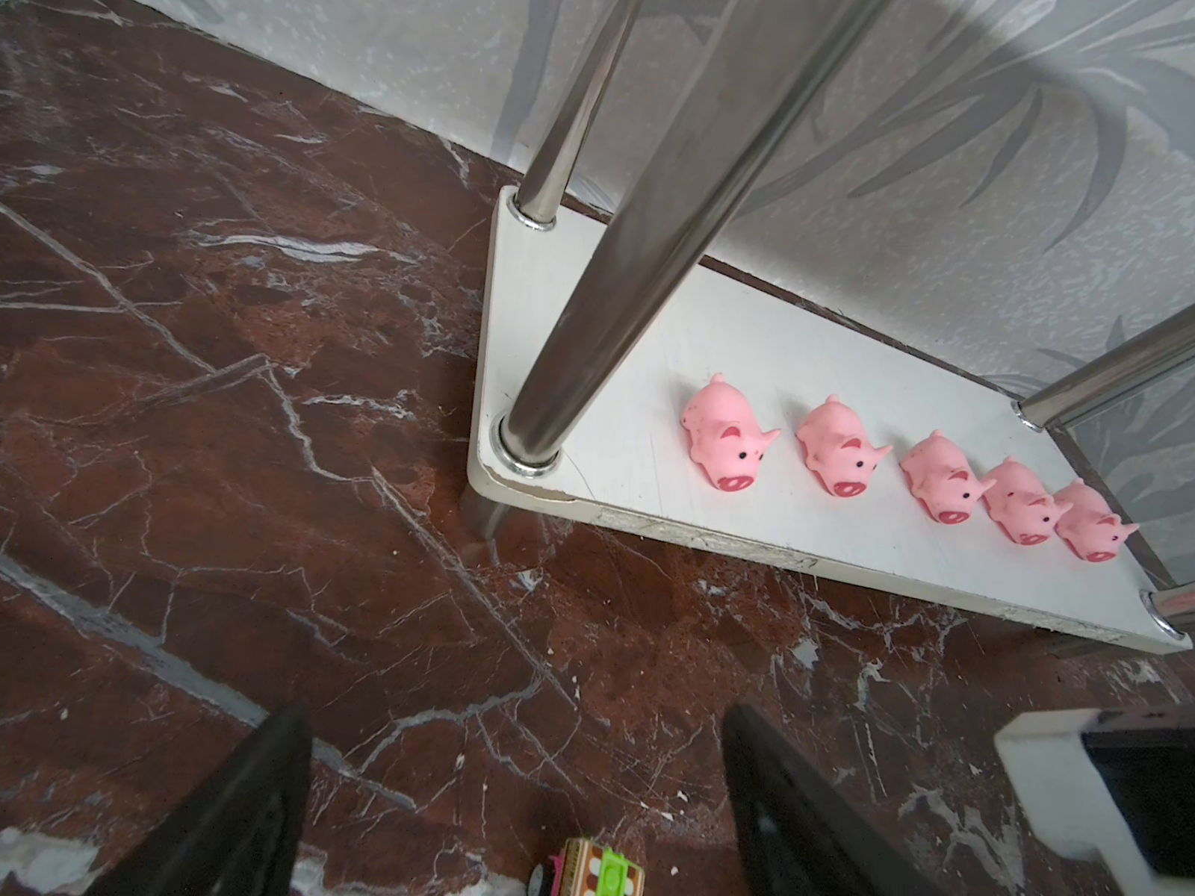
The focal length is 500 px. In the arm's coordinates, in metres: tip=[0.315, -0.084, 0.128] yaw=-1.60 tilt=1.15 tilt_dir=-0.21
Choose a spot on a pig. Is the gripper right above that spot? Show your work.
Pig: at (727, 440)
Where the gripper would land: (392, 797)
Offset right in the picture ≈ 0.111 m
Offset up in the picture ≈ 0.118 m
Picture right, in the arm's axes = (cos(yaw), sin(yaw)) = (cos(-1.60), sin(-1.60)) = (-0.029, -1.000)
Picture up, in the arm's axes = (-sin(yaw), cos(yaw)) = (1.000, -0.029)
Move = offset right × picture right + offset up × picture up = 0.111 × (-0.029, -1.000) + 0.118 × (1.000, -0.029) = (0.115, -0.114) m
New position = tip + move = (0.315, -0.084) + (0.115, -0.114) = (0.430, -0.198) m
Length of the move = √(0.115² + (-0.114)²) = 0.162 m
Lined up (within 0.02 m)? 0.162 ≥ 0.02, so no
